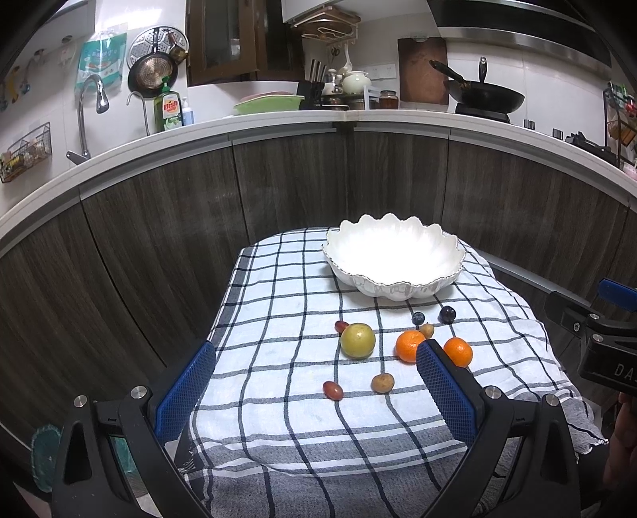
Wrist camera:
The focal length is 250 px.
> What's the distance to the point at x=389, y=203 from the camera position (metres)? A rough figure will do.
0.80 metres
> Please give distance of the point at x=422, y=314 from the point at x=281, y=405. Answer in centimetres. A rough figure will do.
26 centimetres
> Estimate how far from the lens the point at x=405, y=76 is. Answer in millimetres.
902 millimetres
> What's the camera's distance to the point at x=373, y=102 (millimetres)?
1026 millimetres
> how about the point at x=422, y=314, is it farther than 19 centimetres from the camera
Yep
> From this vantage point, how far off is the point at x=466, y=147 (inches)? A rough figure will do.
20 inches
